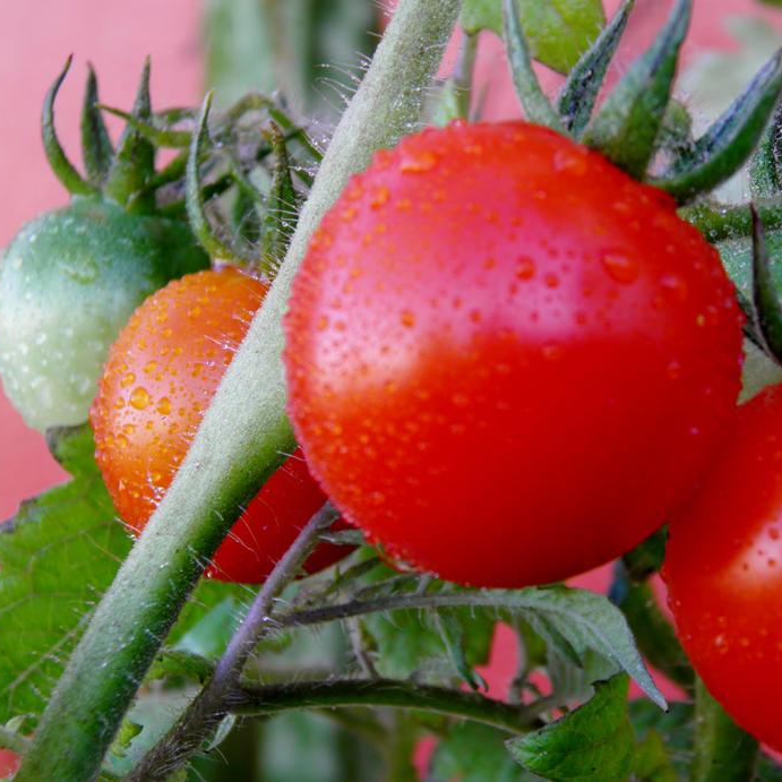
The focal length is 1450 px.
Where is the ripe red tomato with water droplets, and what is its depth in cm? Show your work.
Location: (508, 355)
Endpoints: (391, 154), (624, 550)
Size in pixels = √((624 - 391)² + (550 - 154)²) = 459 px
Actual size ≈ 3.0 cm
Depth = focal length · actual size / size in pixels = 1450 · 3.0 / 459 = 9.5 cm
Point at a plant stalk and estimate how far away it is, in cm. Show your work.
Location: (381, 697)
Endpoints: (235, 690), (541, 723)
Size in pixels = √((541 - 235)² + (723 - 690)²) = 308 px
Actual size ≈ 2.9 cm
Depth = focal length · actual size / size in pixels = 1450 · 2.9 / 308 = 13.7 cm
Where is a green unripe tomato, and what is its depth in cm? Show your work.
Location: (75, 301)
Endpoints: (8, 396), (135, 215)
Size in pixels = √((135 - 8)² + (396 - 215)²) = 221 px
Actual size ≈ 2.2 cm
Depth = focal length · actual size / size in pixels = 1450 · 2.2 / 221 = 14.4 cm
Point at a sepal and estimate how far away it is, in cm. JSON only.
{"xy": [733, 129], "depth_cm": 10.1}
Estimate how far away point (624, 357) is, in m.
0.095
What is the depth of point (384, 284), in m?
0.095
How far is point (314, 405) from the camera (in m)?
0.098
